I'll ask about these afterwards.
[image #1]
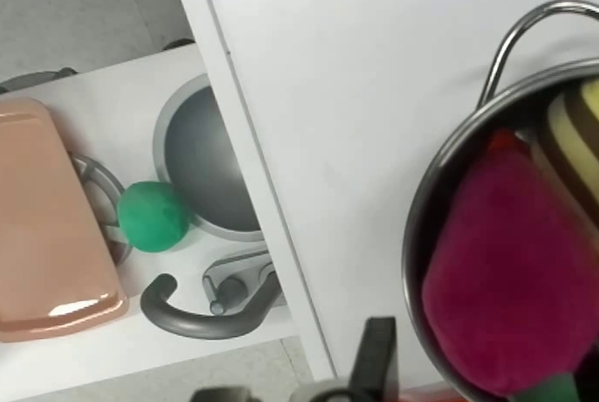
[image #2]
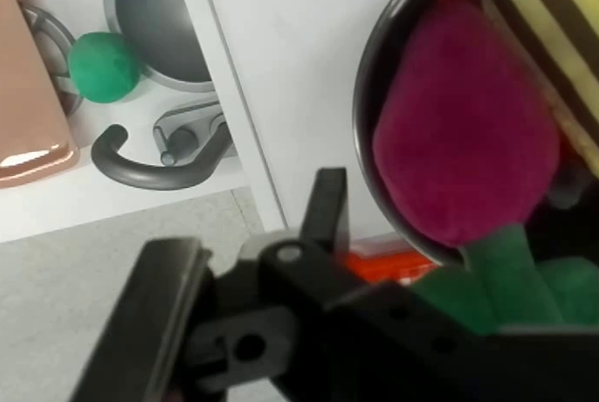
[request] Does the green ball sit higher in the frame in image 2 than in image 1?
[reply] yes
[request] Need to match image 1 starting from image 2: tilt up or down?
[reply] up
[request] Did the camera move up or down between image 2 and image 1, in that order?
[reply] up
